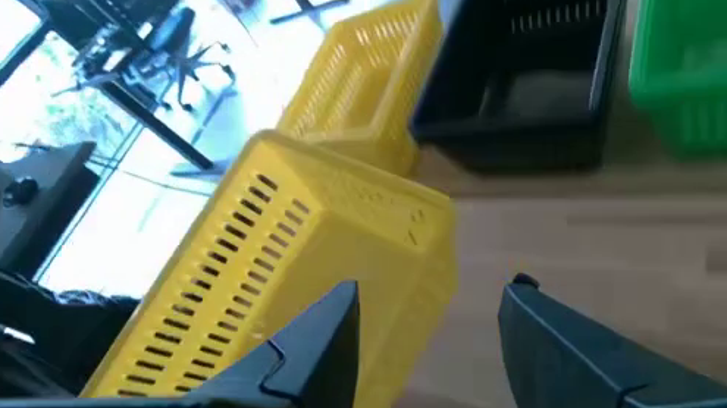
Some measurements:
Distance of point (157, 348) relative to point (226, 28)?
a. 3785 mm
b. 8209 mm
a. 3785 mm
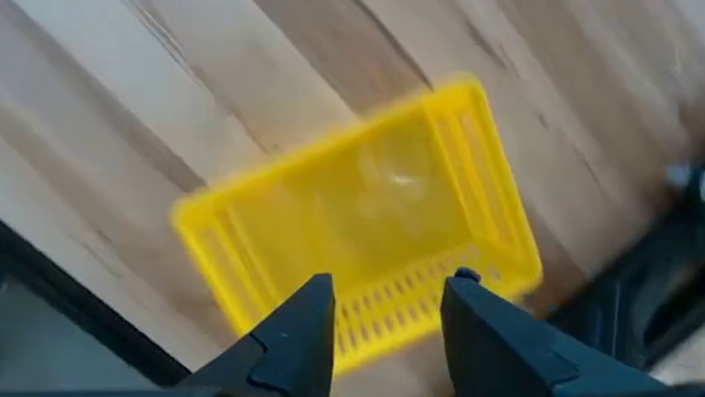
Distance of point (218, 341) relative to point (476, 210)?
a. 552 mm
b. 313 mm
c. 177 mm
c. 177 mm
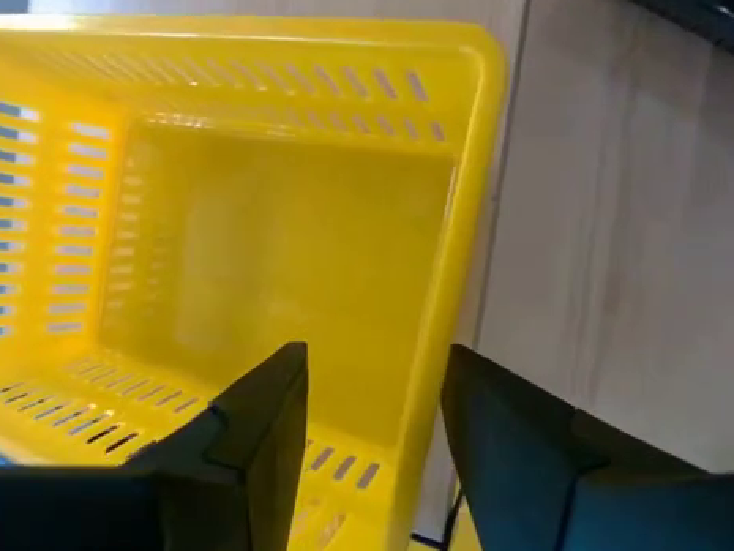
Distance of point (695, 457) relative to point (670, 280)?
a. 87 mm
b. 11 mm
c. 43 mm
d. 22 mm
a. 87 mm
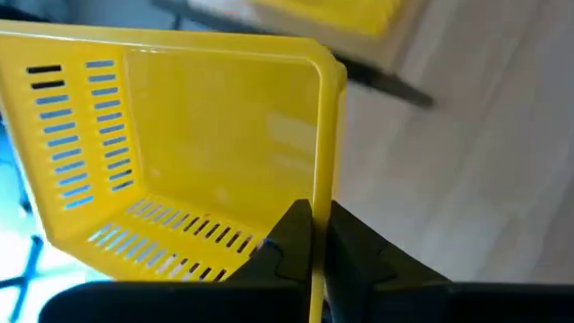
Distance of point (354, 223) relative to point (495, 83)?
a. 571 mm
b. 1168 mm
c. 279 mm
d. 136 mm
c. 279 mm
